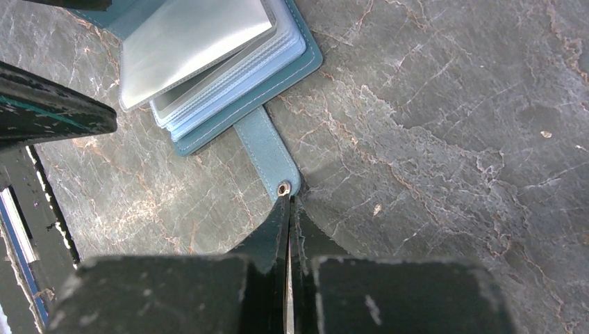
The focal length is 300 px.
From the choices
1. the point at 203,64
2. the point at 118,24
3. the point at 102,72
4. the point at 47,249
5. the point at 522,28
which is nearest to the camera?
the point at 522,28

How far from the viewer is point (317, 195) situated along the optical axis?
15.8 cm

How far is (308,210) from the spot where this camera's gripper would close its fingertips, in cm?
1.6

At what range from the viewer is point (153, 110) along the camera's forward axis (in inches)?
6.75

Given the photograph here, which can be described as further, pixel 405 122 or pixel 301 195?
pixel 301 195

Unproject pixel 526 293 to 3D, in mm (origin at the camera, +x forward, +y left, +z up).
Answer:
(127, -100, -53)

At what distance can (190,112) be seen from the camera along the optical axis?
16.7cm

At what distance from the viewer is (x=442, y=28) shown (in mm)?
131

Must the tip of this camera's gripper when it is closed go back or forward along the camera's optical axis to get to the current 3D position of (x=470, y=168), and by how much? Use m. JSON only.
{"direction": "back", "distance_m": 0.018}

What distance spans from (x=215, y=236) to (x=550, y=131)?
0.570 ft

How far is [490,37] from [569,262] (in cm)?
9.8

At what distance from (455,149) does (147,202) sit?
0.188 m

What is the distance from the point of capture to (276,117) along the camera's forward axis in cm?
16.3

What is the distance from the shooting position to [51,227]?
0.792 feet

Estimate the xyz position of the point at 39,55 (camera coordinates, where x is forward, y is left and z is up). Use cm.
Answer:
(23.4, 19.9, 8.8)

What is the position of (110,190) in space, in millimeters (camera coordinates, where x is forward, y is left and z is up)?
(216, 132, -16)

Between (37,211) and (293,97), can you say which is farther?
(37,211)

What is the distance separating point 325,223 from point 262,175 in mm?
43

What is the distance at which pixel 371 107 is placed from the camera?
0.475ft

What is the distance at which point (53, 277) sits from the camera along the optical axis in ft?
0.813

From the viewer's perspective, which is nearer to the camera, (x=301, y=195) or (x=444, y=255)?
(x=444, y=255)

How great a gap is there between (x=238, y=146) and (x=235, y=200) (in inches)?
1.24

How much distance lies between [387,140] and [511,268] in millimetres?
76

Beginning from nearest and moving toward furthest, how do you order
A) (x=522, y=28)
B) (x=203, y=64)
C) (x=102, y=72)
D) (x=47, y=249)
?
(x=522, y=28) → (x=203, y=64) → (x=102, y=72) → (x=47, y=249)

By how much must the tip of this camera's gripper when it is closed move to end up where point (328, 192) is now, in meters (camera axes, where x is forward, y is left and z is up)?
(0.006, -0.020, 0.004)

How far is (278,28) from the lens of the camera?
14.2 cm

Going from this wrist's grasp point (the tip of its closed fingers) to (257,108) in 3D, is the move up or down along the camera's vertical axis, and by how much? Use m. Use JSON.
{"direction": "up", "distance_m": 0.049}
